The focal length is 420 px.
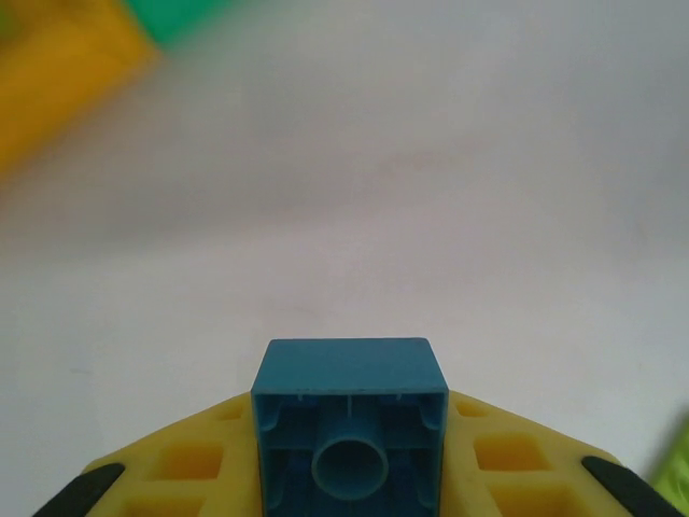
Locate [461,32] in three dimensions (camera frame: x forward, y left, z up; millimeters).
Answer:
(248, -69, 133)

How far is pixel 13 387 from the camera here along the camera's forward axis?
0.647ft

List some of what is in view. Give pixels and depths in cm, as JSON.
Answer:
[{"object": "blue brick", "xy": [351, 424], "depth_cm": 7.2}]

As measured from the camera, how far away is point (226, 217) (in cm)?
21.9

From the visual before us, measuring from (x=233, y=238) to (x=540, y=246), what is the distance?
0.560 feet

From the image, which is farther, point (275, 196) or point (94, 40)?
point (275, 196)

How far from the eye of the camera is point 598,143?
25.2cm

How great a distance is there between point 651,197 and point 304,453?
27.2 cm

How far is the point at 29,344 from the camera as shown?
0.200 meters

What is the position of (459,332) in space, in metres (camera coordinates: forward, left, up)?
(0.228, -0.062, -0.040)

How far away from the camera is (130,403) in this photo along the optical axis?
203mm

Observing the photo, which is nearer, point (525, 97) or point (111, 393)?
point (111, 393)

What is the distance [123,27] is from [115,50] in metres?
0.010

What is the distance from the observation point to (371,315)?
22.3cm

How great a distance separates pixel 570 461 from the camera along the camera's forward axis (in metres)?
0.062

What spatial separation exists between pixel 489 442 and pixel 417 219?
0.171 m

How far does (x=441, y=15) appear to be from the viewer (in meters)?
0.248

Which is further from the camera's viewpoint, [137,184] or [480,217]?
[480,217]
